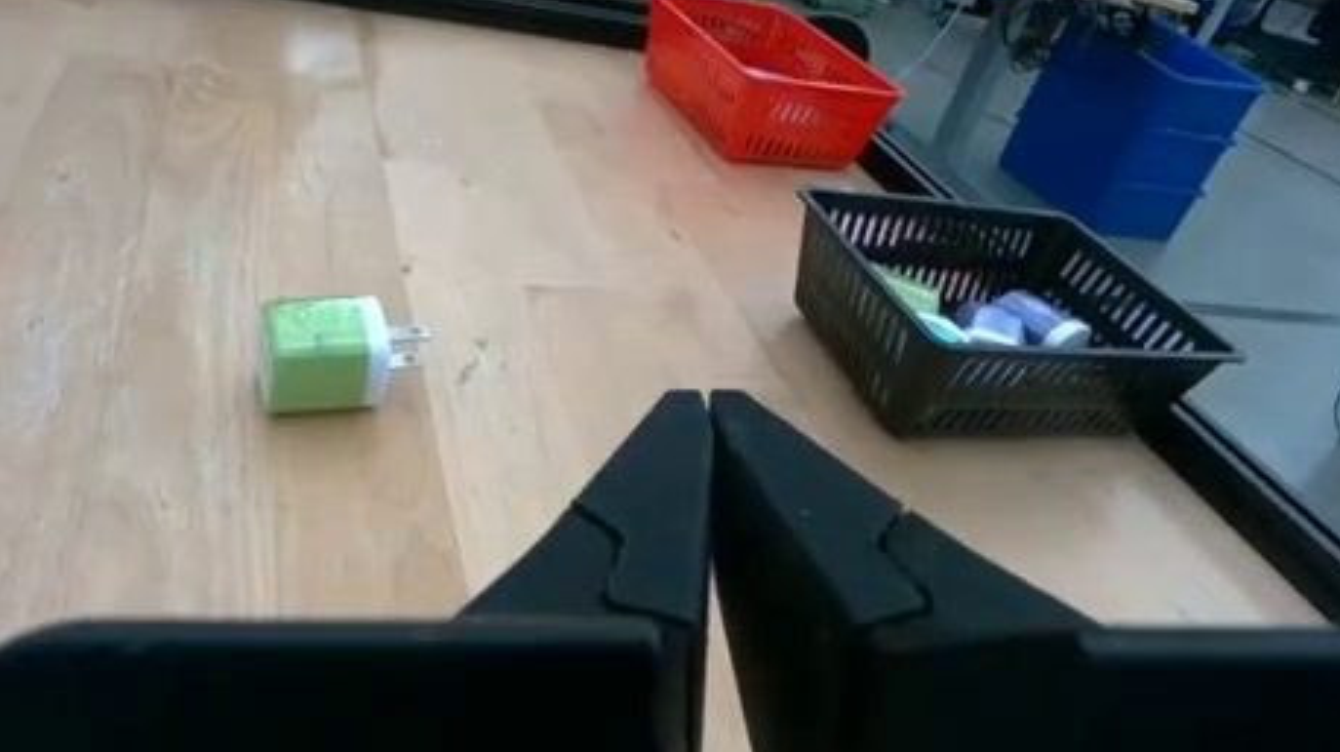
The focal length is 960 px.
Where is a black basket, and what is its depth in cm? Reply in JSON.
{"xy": [966, 390], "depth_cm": 34.3}
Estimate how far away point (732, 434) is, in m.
0.09
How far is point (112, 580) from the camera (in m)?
0.22
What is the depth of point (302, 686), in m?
0.04
